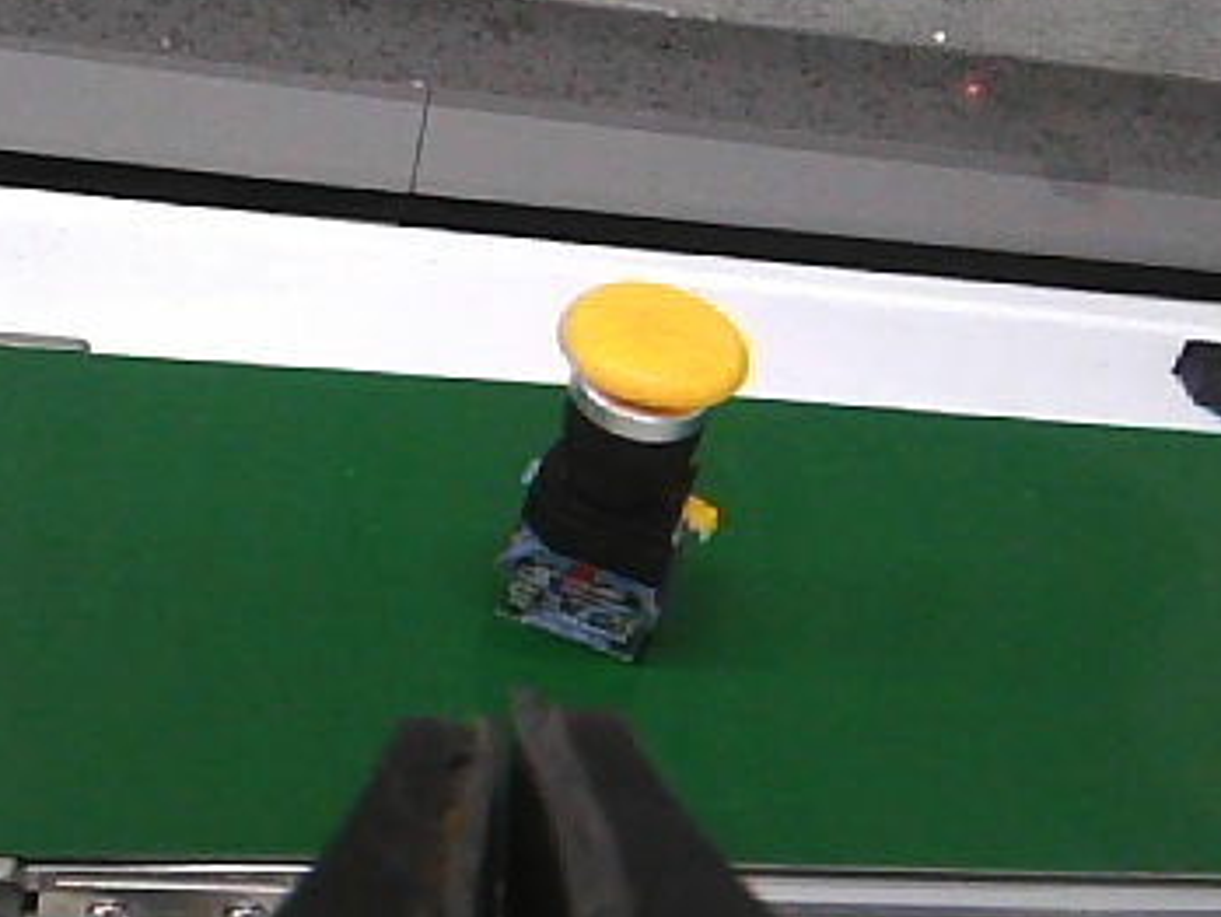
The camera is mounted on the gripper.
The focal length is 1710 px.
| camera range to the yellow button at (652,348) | 13.0 in |
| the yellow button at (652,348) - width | 1.4 in |
